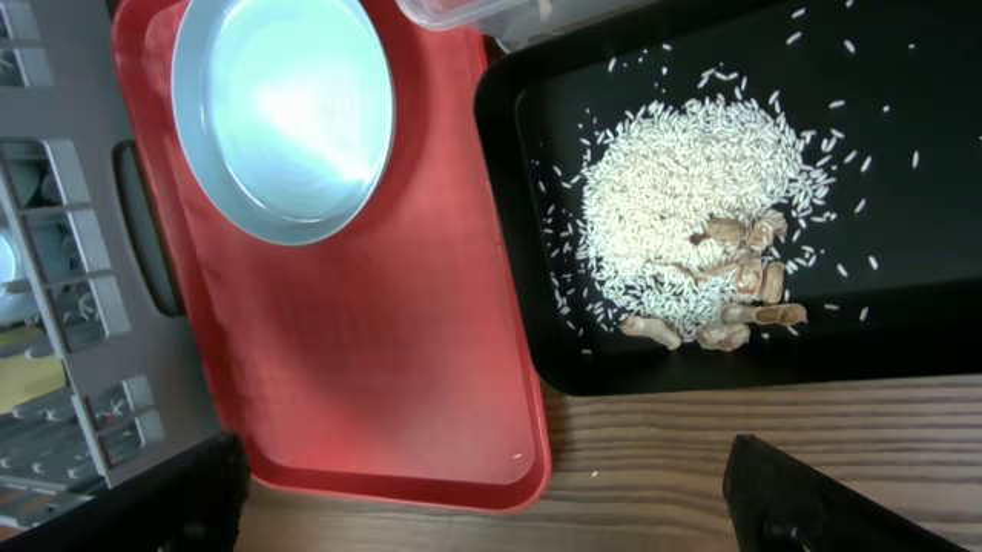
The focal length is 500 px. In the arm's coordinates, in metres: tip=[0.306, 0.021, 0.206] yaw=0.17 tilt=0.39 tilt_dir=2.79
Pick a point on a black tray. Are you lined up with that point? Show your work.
Black tray: at (915, 229)
Going straight down, the gripper lands at: (610, 254)
Gap right in the picture ≈ 0.141 m
Gap up in the picture ≈ 0.023 m
Picture right, in the arm's axes = (cos(yaw), sin(yaw)) = (cos(0.17), sin(0.17)) = (0.986, 0.169)
Picture up, in the arm's axes = (-sin(yaw), cos(yaw)) = (-0.169, 0.986)
Move = gap right * picture right + gap up * picture up = 0.141 * (0.986, 0.169) + 0.023 * (-0.169, 0.986) = (0.135, 0.047) m
Goal = tip + move = (0.306, 0.021) + (0.135, 0.047) = (0.441, 0.068) m
Distance to move = sqrt(0.135^2 + 0.047^2) = 0.143 m
Lined up (within 0.02 m)? 0.143 >= 0.02, so no
